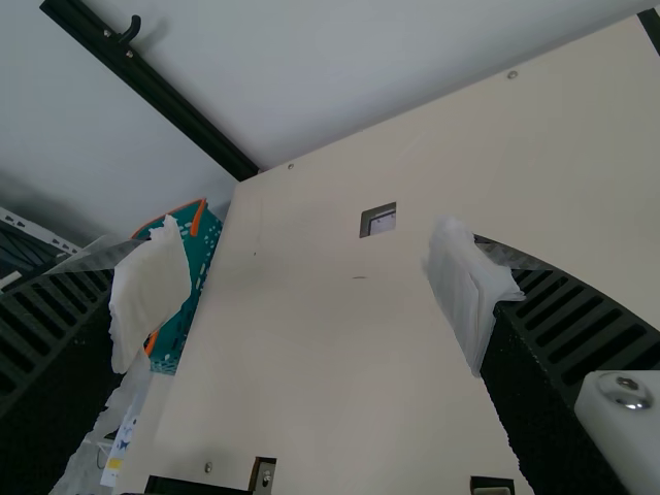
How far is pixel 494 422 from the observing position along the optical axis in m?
0.392

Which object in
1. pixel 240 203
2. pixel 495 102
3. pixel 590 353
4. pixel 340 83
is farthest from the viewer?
pixel 240 203

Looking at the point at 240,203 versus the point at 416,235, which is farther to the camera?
the point at 240,203

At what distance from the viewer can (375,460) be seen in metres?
0.440

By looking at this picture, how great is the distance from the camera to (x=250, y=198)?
2.835ft

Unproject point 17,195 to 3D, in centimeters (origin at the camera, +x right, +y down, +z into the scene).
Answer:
(-93.1, -15.3, 118.7)

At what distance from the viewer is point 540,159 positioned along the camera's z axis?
1.661 ft

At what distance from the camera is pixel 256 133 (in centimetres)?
86.6

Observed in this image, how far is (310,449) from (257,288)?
29.3 cm

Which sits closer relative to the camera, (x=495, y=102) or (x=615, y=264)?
(x=615, y=264)

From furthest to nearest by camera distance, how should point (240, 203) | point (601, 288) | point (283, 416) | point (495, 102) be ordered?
point (240, 203) > point (495, 102) > point (283, 416) > point (601, 288)

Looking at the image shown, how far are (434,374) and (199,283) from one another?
519mm

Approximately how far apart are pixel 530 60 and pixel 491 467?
1.837 ft

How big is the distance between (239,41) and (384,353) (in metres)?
0.574

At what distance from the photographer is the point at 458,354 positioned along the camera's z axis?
0.445 m

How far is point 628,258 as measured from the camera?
1.298 feet

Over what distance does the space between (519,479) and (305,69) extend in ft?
2.221

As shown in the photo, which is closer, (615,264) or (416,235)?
(615,264)

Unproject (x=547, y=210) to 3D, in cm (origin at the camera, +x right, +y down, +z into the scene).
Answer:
(25.2, -4.2, 46.9)

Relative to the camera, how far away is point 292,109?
80.1 centimetres

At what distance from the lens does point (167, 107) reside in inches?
31.01

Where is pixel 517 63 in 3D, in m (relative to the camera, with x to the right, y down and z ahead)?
(0.302, -0.297, 0.650)

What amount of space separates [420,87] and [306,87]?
0.208m
